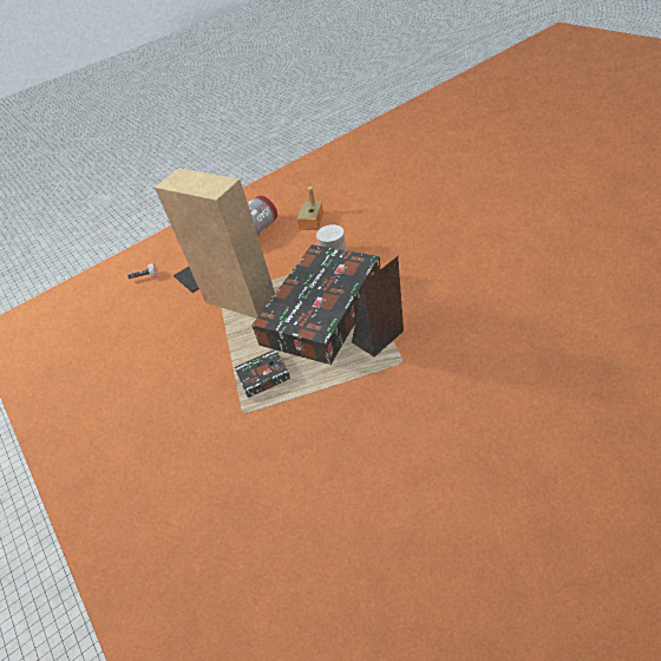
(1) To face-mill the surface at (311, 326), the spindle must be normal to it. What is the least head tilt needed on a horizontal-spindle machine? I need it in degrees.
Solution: 90
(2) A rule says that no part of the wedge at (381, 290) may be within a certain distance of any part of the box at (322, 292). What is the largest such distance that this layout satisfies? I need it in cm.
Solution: 1.1
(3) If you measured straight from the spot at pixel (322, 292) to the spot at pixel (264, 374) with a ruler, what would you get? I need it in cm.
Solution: 17.7
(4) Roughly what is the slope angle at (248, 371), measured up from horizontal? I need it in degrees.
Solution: 0
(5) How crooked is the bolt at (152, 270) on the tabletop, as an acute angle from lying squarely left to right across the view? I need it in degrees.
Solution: 11
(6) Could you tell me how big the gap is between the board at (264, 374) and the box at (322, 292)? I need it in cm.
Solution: 0.9
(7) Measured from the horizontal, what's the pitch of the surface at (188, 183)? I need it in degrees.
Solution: 0
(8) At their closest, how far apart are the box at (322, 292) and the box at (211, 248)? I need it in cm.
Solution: 3.0
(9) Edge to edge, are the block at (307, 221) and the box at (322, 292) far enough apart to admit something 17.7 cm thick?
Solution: No
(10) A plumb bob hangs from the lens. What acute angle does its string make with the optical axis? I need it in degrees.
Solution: 45
